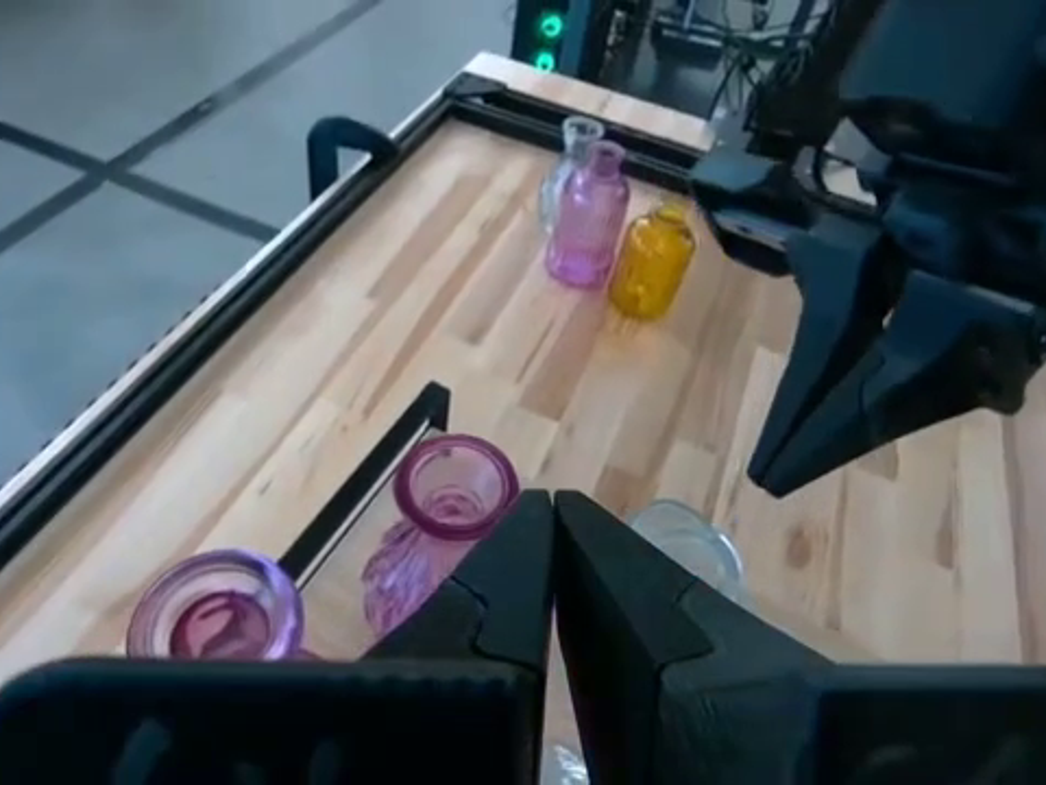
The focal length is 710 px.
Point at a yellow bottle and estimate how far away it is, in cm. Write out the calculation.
Location: (652, 260)
Endpoints: (632, 319), (674, 205)
Size in pixels = √((674 − 632)² + (319 − 205)²) = 121 px
True size ≈ 10.7 cm
Depth = focal length × true size ÷ size in pixels = 710 × 10.7 ÷ 121 = 62.8 cm
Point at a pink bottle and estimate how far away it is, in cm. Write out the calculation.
Location: (587, 214)
Endpoints: (574, 284), (608, 142)
Size in pixels = √((608 − 574)² + (284 − 142)²) = 146 px
True size ≈ 12.9 cm
Depth = focal length × true size ÷ size in pixels = 710 × 12.9 ÷ 146 = 62.7 cm
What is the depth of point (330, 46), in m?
2.792
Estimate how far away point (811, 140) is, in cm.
71.4
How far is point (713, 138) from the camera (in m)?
0.870
